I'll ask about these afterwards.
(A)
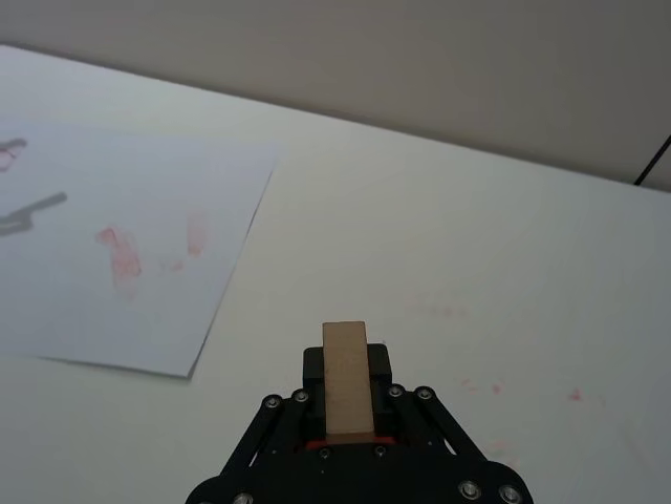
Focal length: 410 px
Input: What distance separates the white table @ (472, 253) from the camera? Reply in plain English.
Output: Measured from the camera, the white table @ (472, 253) is 11.7in away.
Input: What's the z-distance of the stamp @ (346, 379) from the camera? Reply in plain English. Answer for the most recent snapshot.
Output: Seen from the camera, the stamp @ (346, 379) lies at a depth of 6.0in.
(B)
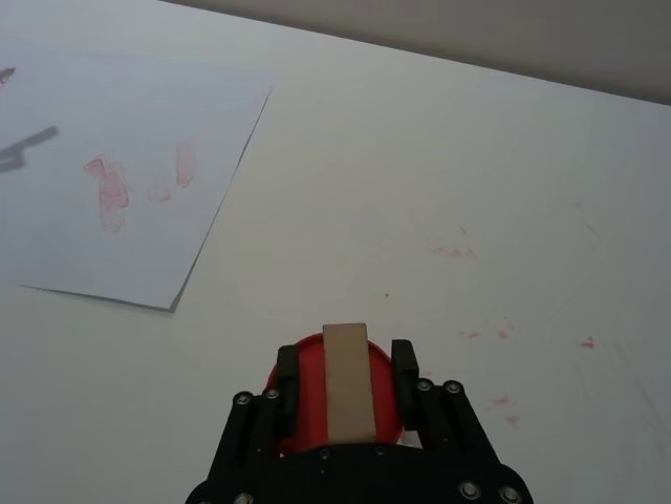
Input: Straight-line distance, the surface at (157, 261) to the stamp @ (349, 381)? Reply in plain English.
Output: From the surface at (157, 261) to the stamp @ (349, 381) it is 5.6in.
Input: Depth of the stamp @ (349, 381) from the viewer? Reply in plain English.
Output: The camera is separated from the stamp @ (349, 381) by 6.0in.
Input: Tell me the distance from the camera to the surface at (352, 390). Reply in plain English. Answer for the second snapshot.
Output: The distance from the camera to the surface at (352, 390) is 5.9in.
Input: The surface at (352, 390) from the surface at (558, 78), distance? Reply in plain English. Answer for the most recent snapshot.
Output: The distance of the surface at (352, 390) from the surface at (558, 78) is about 12.1in.
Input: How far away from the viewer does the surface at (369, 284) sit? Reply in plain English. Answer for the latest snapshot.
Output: Relative to the camera, the surface at (369, 284) sits at a depth of 9.1in.
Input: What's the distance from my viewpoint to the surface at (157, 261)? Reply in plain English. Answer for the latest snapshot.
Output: Measured from the camera, the surface at (157, 261) is 9.3in away.
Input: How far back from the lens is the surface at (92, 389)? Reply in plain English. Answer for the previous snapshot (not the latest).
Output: The surface at (92, 389) sits 8.4in from the camera.
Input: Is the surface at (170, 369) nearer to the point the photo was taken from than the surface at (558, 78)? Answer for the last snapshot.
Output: yep
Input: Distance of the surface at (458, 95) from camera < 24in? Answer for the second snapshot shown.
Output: yep
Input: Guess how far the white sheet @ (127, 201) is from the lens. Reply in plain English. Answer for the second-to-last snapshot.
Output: The depth at the white sheet @ (127, 201) is 11.9in.
